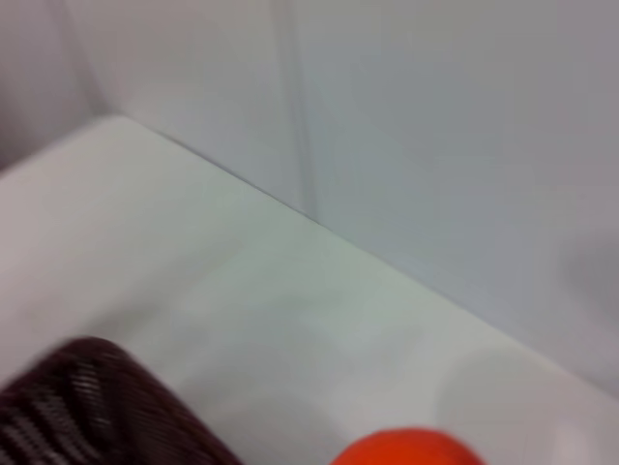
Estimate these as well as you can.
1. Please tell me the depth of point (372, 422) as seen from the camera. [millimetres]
approximately 487 mm
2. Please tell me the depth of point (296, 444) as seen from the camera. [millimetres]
approximately 481 mm
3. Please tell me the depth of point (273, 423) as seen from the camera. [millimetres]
approximately 495 mm
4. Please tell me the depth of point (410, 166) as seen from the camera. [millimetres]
approximately 486 mm
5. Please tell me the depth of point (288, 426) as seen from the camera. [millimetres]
approximately 492 mm
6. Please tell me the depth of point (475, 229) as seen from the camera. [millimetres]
approximately 478 mm
